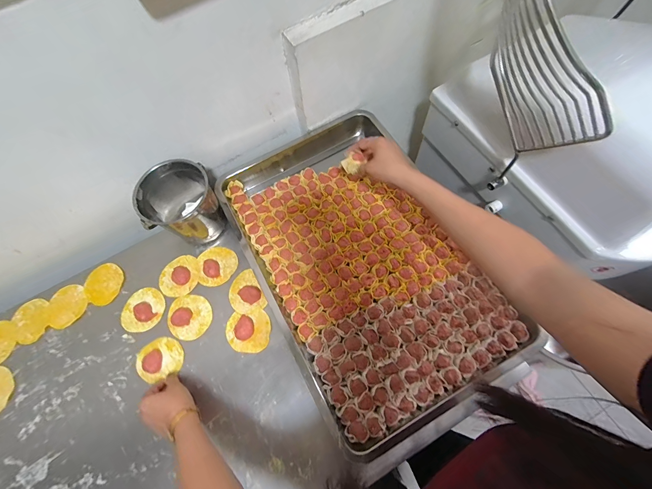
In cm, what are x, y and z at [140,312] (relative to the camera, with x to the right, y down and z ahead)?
(-34.5, 12.6, 56.5)

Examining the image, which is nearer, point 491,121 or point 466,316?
point 466,316

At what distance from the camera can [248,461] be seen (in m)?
0.48

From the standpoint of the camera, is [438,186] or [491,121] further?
[491,121]

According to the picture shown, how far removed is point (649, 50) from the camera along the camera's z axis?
52.8 cm

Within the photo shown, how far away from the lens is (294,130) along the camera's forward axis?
0.68 m

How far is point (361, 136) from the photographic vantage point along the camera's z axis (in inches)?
27.59

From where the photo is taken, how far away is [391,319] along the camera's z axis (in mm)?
525

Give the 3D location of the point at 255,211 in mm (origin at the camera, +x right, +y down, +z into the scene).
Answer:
(-144, -67, 617)

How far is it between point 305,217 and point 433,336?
0.32 meters

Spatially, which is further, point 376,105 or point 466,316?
point 376,105

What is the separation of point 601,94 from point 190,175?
2.021 feet

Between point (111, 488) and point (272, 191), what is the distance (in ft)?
1.87

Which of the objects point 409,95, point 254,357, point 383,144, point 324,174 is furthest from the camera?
point 409,95

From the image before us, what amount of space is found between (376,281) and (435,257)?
12.0cm

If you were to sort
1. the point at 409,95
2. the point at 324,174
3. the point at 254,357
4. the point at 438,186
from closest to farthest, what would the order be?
the point at 438,186, the point at 254,357, the point at 324,174, the point at 409,95

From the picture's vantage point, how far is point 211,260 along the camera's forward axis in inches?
23.71

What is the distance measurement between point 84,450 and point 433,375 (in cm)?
58.8

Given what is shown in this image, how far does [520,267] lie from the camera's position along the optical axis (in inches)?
13.68

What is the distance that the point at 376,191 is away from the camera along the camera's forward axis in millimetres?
618

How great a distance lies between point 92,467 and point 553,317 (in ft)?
2.29

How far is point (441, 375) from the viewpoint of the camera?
0.49 meters

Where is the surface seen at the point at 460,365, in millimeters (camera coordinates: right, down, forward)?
(218, 197, 491)
